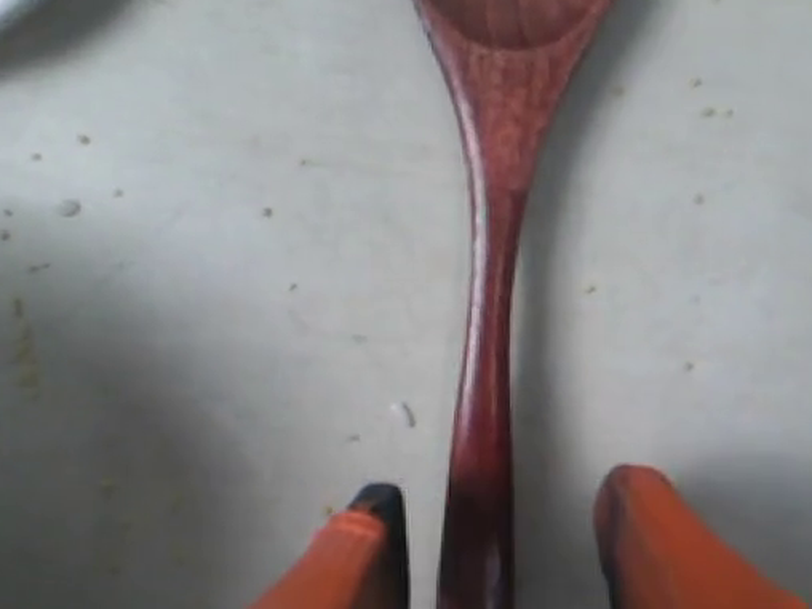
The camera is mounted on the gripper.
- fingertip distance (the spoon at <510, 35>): 0.082 m.
